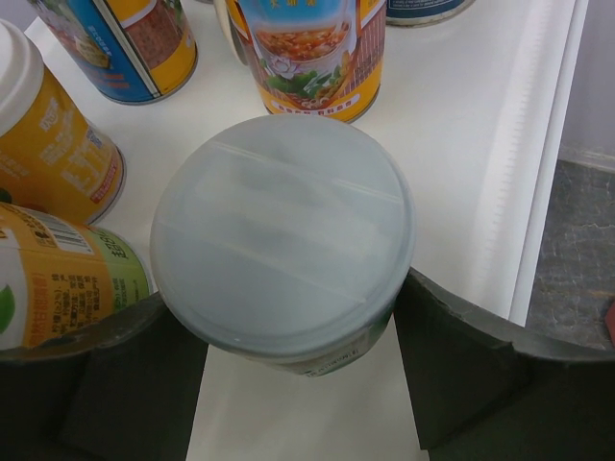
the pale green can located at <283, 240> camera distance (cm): 9
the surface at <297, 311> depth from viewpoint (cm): 8
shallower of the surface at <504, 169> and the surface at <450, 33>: surface at <504, 169>
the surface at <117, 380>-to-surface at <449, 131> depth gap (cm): 10
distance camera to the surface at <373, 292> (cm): 8
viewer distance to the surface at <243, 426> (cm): 14
